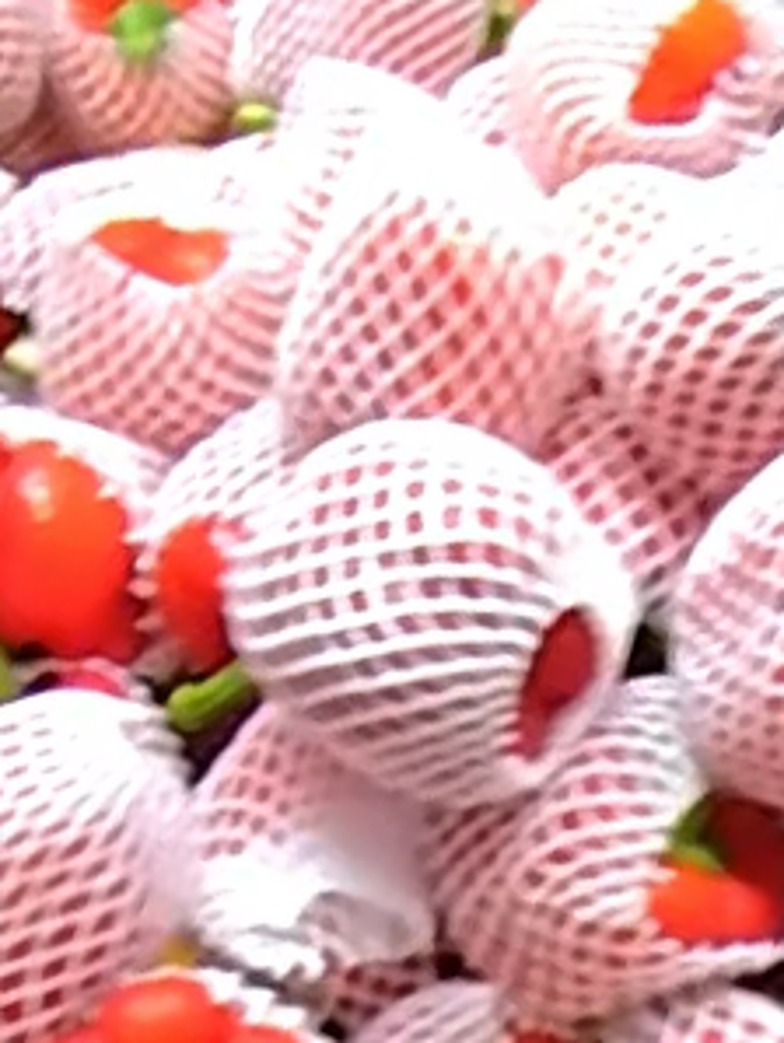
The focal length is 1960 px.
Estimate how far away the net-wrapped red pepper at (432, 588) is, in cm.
54.8
